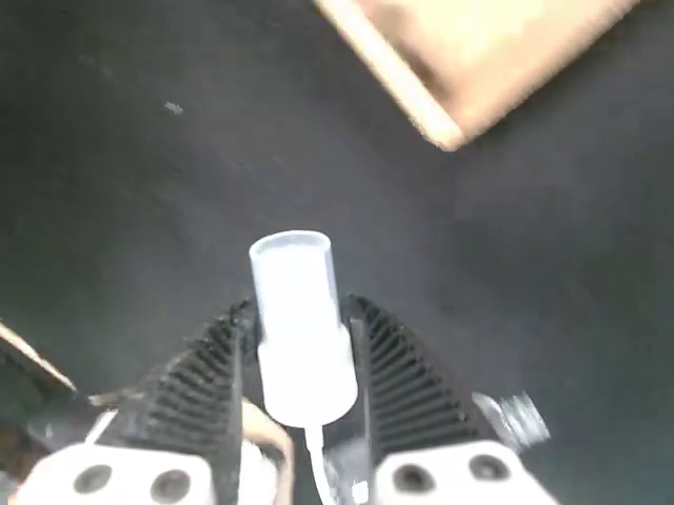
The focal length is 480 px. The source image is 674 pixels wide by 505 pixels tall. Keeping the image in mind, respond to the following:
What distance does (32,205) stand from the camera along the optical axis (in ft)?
0.71

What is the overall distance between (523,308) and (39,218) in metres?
0.23

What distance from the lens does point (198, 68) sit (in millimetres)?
192

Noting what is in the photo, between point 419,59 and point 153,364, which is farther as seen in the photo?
point 153,364

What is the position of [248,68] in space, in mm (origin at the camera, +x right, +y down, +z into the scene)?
(-33, -71, 192)

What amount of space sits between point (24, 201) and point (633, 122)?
265 mm

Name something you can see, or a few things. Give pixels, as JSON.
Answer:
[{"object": "thin tube", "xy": [313, 447]}]

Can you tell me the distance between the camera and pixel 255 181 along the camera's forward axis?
20.9cm

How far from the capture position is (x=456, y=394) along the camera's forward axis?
9.5cm

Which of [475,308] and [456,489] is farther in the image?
[475,308]

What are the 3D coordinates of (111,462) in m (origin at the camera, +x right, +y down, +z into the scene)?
(-0.035, 0.034, 0.076)

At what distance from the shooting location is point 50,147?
20.6 cm

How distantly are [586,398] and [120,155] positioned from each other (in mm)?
260

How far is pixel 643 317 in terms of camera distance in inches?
9.28

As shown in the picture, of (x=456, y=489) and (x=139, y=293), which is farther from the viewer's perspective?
(x=139, y=293)

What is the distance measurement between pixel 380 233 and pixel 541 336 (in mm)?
99

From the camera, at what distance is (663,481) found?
0.28 m

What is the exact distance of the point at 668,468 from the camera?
10.74 inches
